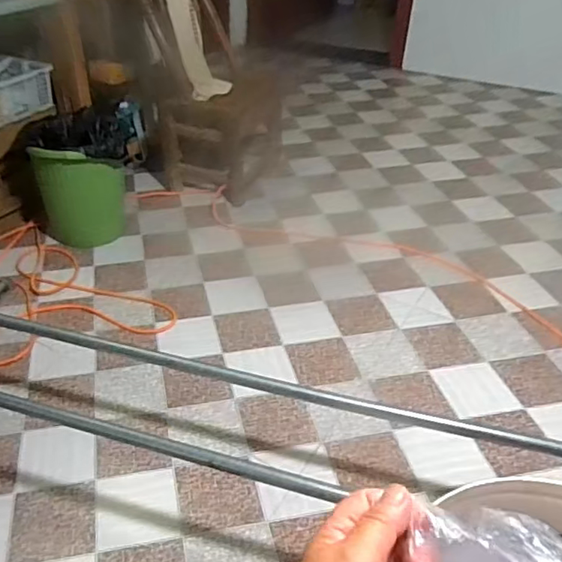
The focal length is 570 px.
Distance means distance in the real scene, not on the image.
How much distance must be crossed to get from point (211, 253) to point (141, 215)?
0.288 meters

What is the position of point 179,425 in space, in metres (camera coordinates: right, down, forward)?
(-0.197, 0.279, 1.078)

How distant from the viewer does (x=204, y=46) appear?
1829mm

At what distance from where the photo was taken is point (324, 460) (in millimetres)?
1033

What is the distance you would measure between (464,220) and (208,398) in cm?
101.6

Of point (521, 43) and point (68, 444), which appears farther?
point (521, 43)

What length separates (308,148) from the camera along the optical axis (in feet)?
6.899

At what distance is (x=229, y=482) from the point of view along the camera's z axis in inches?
38.72

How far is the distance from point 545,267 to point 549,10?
1425mm

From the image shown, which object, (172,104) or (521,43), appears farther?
(521,43)

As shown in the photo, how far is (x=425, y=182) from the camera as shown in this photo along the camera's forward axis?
75.83 inches

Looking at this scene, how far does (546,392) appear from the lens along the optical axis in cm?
118.9

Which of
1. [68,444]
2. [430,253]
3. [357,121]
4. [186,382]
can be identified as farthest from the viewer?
[357,121]

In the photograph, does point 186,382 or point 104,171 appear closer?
point 186,382

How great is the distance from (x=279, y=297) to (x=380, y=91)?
1418 mm

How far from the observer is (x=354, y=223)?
5.810ft

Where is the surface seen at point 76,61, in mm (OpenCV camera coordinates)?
(-589, -626, 1627)

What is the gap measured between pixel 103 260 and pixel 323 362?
68.7 cm

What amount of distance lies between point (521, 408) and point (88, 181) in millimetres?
1139

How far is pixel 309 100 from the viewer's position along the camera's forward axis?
8.133 feet

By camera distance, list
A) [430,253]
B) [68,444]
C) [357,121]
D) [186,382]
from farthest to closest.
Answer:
1. [357,121]
2. [430,253]
3. [186,382]
4. [68,444]

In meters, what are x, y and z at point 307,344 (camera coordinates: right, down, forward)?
(0.057, 0.145, 1.304)

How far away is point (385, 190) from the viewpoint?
6.267 ft
